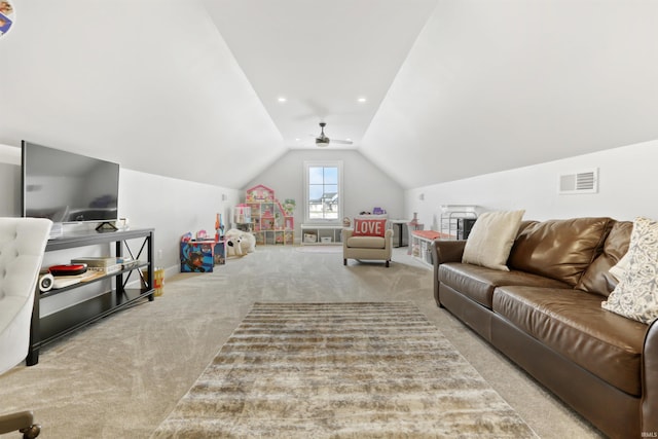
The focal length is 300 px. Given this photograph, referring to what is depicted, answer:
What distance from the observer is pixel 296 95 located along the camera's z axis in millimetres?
4051

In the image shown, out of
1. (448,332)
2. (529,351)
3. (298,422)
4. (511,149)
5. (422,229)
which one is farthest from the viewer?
(422,229)

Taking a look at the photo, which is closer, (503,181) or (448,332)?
(448,332)

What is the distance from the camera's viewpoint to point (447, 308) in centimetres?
273

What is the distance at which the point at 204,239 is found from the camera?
4883mm

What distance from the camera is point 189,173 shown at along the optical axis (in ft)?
15.5

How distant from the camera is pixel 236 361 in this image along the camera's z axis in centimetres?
185

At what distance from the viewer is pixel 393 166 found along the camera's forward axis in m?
6.82

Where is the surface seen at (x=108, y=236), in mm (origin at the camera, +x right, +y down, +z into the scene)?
(-1908, 151, 2576)

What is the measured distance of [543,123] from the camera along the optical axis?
2605 millimetres

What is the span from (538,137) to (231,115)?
3.65 meters

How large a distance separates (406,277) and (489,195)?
5.18ft

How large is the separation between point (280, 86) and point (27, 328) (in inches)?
134

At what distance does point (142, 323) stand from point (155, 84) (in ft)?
6.75

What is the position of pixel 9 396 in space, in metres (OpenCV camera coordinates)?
(-1.61, 0.89, 1.51)

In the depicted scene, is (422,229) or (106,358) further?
(422,229)

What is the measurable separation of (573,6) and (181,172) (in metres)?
4.60

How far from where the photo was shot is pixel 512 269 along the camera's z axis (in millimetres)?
2553

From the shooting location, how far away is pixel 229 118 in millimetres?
4184

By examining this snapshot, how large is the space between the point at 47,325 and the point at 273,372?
1.78m

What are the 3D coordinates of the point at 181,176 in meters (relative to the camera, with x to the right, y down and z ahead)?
(-2.30, -0.67, 4.63)

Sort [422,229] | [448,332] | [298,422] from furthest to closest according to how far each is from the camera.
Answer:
[422,229], [448,332], [298,422]

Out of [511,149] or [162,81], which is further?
[511,149]
